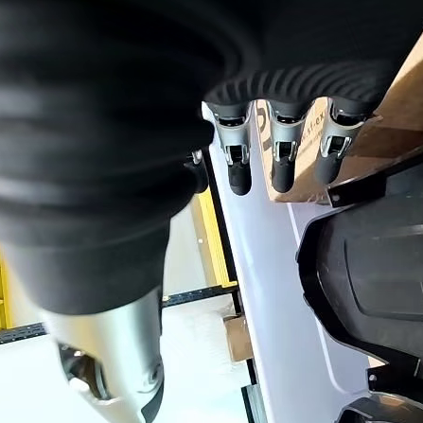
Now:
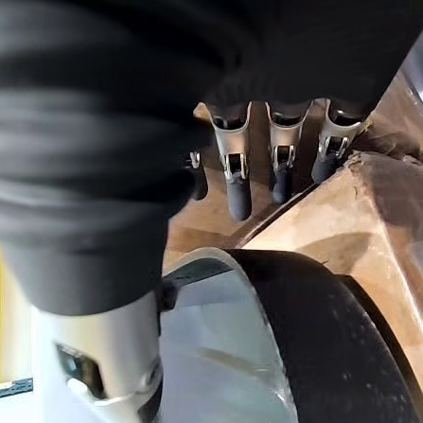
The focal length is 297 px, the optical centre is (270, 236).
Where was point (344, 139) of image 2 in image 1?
on the gripper
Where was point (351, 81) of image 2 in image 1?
on the gripper
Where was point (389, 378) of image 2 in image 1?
on the gripper
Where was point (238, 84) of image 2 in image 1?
on the gripper
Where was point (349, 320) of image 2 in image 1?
on the gripper
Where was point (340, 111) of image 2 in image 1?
on the gripper
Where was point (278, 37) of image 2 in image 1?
on the gripper
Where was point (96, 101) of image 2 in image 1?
on the gripper
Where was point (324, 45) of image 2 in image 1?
on the gripper
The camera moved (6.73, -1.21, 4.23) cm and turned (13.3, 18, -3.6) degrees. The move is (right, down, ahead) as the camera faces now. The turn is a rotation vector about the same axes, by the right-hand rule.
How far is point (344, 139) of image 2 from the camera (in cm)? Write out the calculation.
In image 1: it moves with the camera, so can't triangulate
Depth ≈ 13.5 cm
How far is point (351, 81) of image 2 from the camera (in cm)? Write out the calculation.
In image 1: it moves with the camera, so can't triangulate
Depth ≈ 8.8 cm
